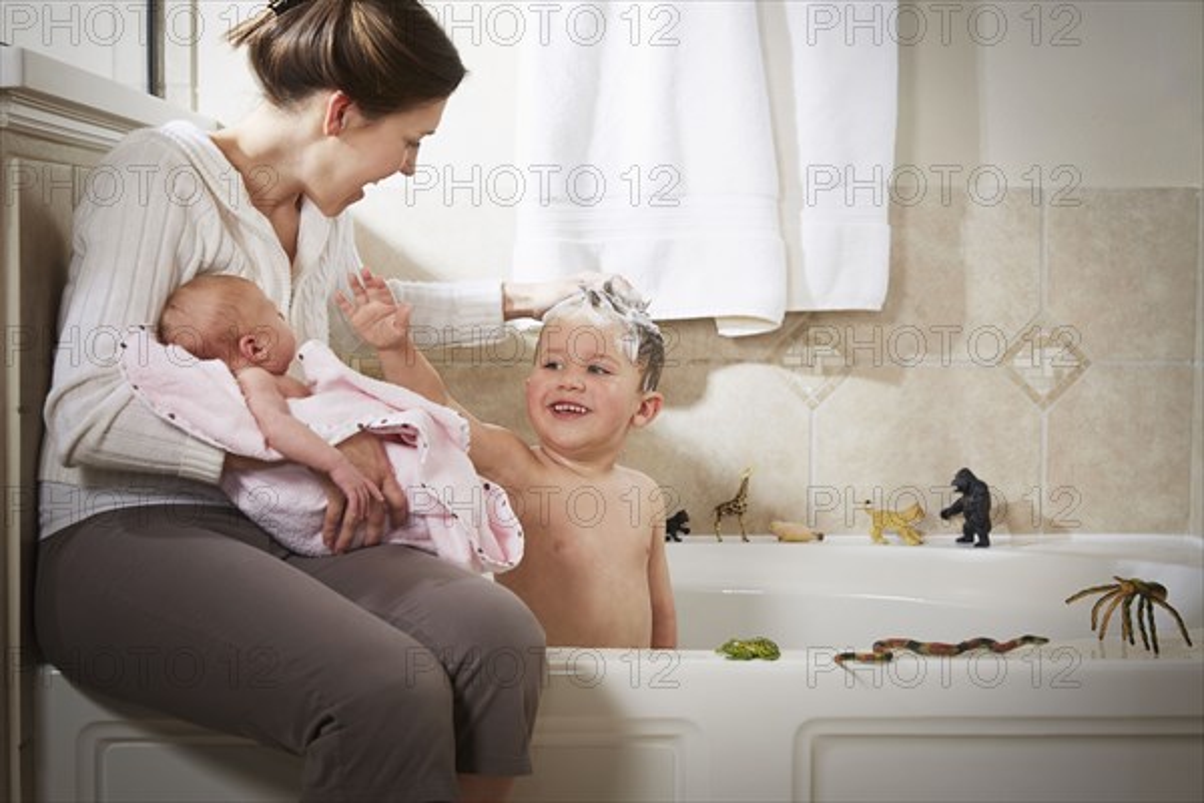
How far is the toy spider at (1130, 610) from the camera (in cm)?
143.8
